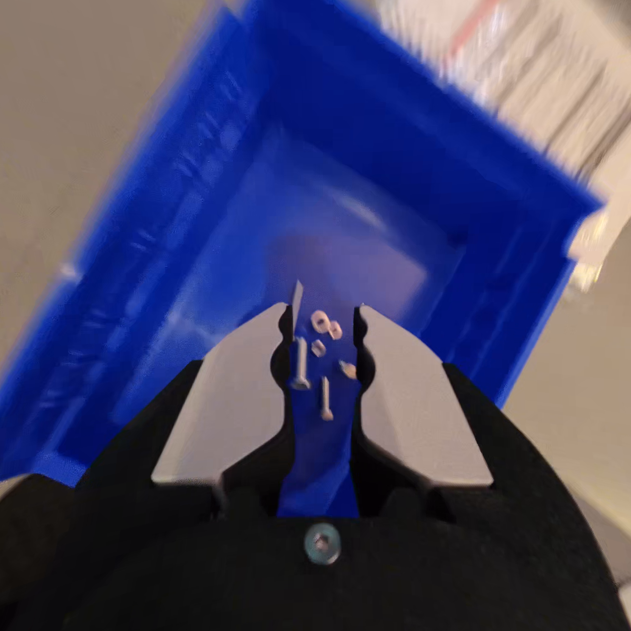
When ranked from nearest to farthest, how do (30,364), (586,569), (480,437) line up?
(586,569) < (480,437) < (30,364)

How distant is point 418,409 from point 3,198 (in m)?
0.307

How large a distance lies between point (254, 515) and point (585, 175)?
14.86 inches

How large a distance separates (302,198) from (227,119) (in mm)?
77

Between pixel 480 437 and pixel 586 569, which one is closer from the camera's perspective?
pixel 586 569

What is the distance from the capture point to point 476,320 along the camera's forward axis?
0.665 feet

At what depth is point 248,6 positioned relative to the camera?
0.509ft

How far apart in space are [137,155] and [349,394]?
0.665 feet

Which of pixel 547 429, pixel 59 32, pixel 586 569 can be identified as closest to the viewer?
pixel 586 569

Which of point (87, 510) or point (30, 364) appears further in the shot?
point (30, 364)

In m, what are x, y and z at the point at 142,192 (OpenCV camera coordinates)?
(-0.080, -0.056, 0.149)

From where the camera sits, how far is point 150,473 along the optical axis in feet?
0.202

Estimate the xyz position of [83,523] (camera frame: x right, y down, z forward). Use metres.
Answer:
(-0.041, 0.037, 0.053)

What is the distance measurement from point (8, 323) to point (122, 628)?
0.272m

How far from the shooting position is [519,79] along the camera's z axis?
0.270m

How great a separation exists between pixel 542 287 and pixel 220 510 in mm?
192

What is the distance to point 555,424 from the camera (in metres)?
0.294

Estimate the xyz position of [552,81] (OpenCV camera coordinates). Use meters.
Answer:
(0.209, -0.203, 0.273)

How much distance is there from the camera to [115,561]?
0.048 m

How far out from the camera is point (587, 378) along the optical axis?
30.0 centimetres

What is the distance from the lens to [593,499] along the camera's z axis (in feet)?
0.983

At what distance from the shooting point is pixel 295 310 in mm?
238
